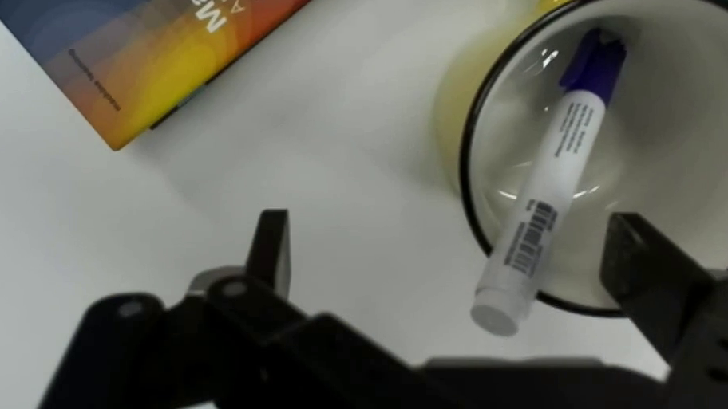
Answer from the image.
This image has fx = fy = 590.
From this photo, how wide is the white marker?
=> For the white marker, the width is 14 mm.
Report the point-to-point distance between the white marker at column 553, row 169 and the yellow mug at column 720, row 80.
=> The yellow mug lies at a distance from the white marker of about 57 mm.
